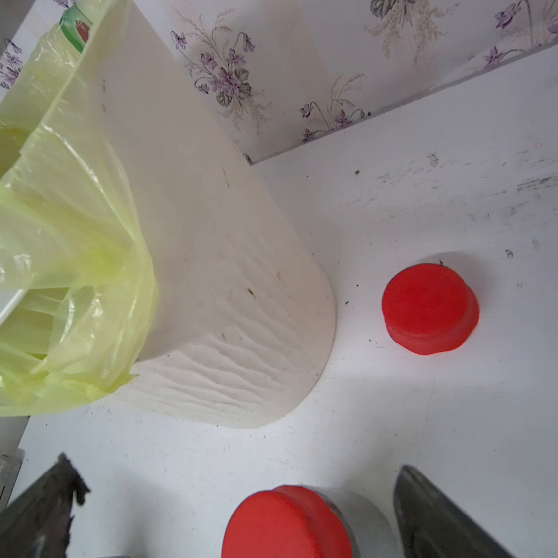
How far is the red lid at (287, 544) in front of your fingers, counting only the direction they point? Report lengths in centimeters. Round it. 4 centimeters
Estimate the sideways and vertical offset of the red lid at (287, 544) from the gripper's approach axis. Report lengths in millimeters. Right by 29 millimeters, then down by 97 millimeters
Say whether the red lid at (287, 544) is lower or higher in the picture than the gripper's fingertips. Lower
